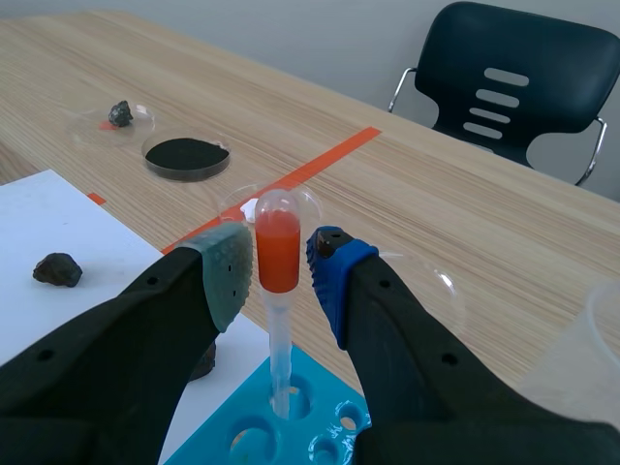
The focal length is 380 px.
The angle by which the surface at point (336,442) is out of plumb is 85°.
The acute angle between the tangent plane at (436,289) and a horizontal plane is 1°.
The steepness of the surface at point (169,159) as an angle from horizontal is 2°.
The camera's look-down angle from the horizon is 42°.
